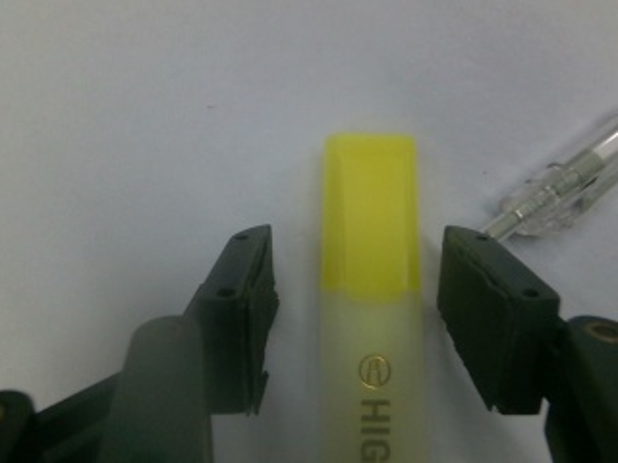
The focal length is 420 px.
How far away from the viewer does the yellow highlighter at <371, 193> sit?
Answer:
Roughly 10.2cm from the viewpoint.
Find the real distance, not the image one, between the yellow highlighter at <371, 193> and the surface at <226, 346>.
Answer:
About 5.2cm, straight-line.
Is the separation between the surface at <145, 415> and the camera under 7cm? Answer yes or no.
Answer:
yes
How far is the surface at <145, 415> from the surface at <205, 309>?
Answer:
Roughly 2.1cm in a straight line.
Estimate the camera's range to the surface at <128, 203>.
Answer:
It's 11.6cm away.
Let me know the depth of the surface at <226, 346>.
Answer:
6.9cm.
